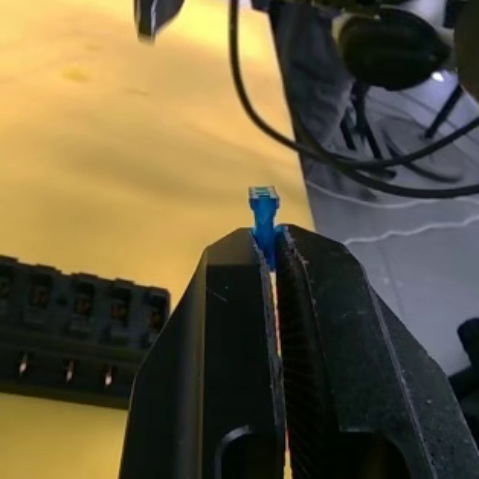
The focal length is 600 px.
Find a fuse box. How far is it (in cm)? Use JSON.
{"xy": [40, 327], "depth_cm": 21.6}
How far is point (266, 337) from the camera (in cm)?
6.6
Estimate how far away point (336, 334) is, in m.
0.066
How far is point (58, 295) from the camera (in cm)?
23.0
